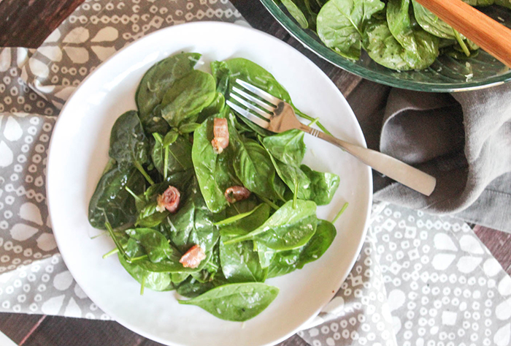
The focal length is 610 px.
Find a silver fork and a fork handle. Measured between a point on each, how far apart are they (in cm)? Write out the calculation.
Silver fork: pixel (287, 120), depth ≈ 50.8 cm
Fork handle: pixel (382, 163), depth ≈ 51.5 cm
Difference in the image plane ≈ 8.7 cm
Depth difference = 51.5 − 50.8 = 0.7 cm
Total distance = √(difference in the image plane² + depth difference²) = √(8.7² + 0.7²) = 8.7 cm
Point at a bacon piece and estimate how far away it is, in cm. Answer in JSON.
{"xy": [220, 134], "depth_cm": 48.5}
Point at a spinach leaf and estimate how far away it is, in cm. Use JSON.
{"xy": [236, 301], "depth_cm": 51.3}
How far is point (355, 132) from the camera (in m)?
0.516
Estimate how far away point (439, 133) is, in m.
0.543
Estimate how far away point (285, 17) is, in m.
0.460
